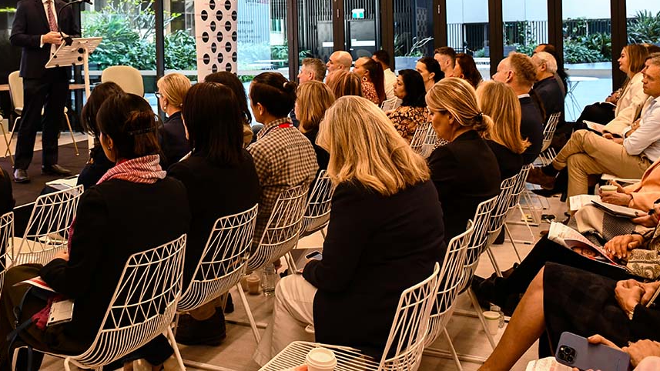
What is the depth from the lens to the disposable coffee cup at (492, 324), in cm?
380.7
